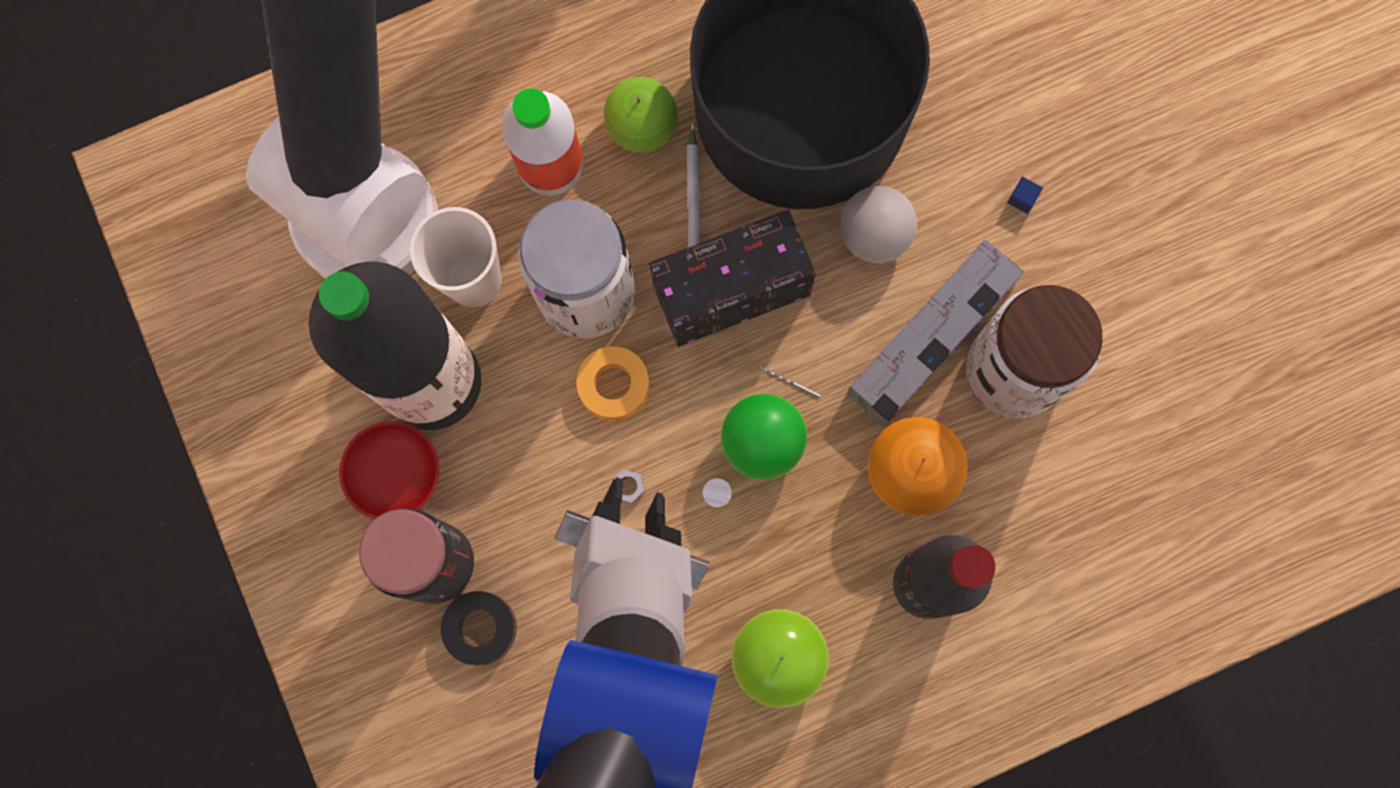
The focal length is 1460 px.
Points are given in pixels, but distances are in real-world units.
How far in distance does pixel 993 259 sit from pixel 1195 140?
0.230 meters

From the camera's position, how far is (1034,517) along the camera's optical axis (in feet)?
4.112

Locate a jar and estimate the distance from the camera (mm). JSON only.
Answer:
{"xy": [1034, 351], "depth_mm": 1133}

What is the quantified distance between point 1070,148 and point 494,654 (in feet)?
2.221

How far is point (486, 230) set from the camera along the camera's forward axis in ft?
3.971

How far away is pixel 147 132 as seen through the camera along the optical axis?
132.8cm

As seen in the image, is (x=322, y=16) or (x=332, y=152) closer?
(x=322, y=16)

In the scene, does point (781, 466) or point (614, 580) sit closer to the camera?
point (614, 580)

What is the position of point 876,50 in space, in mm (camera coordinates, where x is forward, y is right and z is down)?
(1328, 161, -313)

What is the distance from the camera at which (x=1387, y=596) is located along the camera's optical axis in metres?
2.072

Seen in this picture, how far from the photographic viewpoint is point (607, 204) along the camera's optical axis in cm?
130.9

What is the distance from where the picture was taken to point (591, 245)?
115.6 centimetres

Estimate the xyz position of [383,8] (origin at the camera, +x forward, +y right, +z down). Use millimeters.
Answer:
(2256, -491, -597)

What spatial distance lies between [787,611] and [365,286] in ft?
1.447

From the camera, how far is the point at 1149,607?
1238 millimetres

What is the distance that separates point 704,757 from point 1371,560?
1.944ft

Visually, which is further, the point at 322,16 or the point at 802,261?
the point at 802,261

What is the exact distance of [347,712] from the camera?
123.2 cm

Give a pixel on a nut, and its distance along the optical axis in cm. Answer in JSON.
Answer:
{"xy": [639, 488], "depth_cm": 124.9}
